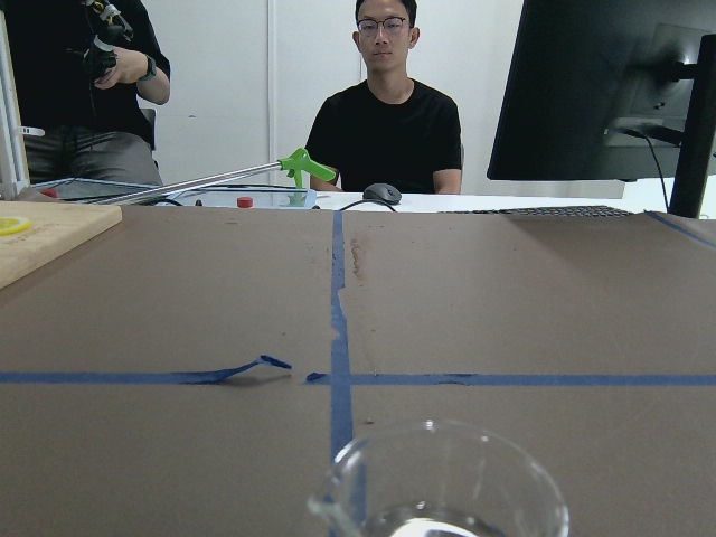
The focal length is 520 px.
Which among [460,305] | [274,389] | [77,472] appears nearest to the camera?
[77,472]

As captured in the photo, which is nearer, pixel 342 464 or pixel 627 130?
pixel 342 464

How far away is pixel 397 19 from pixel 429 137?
0.348 m

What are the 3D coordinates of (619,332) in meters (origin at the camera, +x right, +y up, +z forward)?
(0.169, -0.043, 0.337)

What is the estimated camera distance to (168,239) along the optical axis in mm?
496

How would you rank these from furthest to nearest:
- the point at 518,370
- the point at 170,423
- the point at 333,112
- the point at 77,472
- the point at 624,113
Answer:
1. the point at 333,112
2. the point at 624,113
3. the point at 518,370
4. the point at 170,423
5. the point at 77,472

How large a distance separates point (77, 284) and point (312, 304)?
0.174 m

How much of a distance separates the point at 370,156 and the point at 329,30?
1027 millimetres

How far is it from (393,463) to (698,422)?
18.6cm

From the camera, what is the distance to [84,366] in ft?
0.889

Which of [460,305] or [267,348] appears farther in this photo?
[460,305]

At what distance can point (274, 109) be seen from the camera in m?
2.434

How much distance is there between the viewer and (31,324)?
31.4 cm

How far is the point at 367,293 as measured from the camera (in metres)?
0.384

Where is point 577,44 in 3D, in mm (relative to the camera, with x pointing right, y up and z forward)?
(282, 287, 666)

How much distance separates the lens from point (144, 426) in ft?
0.739

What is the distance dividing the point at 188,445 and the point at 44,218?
0.373m

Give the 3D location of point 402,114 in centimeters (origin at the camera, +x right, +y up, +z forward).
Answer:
(13.3, 47.4, 161.3)

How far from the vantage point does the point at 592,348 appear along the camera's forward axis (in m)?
0.314

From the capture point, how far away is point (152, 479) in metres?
0.195

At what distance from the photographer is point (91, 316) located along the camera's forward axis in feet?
1.080

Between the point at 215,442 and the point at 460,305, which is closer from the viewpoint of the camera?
the point at 215,442

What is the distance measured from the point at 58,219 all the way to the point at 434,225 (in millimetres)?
386
